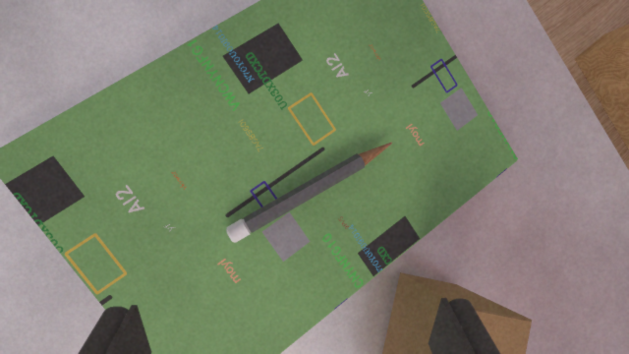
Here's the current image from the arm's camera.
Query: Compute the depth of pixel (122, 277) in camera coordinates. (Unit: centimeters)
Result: The depth is 16.2cm.
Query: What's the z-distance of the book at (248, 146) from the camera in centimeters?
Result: Roughly 17.6cm.
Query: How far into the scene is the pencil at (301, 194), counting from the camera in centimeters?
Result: 17.3cm from the camera.
